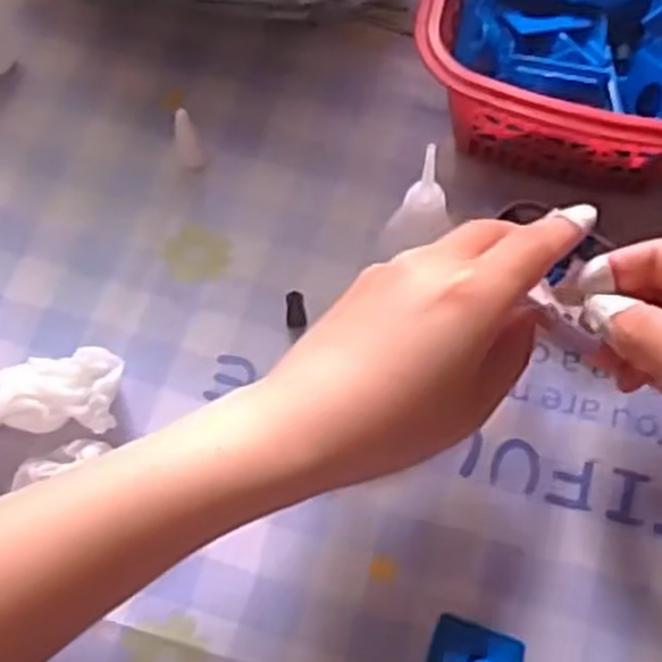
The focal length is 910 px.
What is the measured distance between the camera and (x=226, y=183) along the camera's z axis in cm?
44.1

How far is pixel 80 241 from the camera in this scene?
42.8 cm

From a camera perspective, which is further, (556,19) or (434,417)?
(556,19)

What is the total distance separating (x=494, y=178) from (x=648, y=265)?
0.122 metres

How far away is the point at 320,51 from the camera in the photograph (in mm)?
473

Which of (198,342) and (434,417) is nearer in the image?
(434,417)

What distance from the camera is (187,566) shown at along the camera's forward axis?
36.6 cm

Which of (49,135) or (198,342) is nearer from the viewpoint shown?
(198,342)

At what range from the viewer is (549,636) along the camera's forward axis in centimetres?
35.1

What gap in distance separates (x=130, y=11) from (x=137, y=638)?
31.6 centimetres

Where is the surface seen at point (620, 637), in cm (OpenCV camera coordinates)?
(11.2, 11.9, 35.2)

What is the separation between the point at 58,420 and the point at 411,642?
169 mm

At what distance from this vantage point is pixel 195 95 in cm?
46.6

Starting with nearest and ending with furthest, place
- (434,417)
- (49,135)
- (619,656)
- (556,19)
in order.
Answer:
1. (434,417)
2. (619,656)
3. (556,19)
4. (49,135)

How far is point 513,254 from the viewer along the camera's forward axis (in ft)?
1.013

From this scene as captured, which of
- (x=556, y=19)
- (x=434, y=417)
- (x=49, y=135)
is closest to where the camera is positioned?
(x=434, y=417)

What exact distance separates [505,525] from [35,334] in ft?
0.722

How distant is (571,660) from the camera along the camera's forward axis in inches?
13.70

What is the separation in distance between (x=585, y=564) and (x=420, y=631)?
0.071 m

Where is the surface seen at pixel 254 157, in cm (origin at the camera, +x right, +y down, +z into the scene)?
(-3.7, -8.5, 44.8)

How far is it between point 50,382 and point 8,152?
0.138 meters

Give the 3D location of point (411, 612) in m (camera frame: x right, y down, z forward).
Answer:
(0.031, 0.110, 0.356)

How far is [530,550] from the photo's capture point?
36.5 centimetres
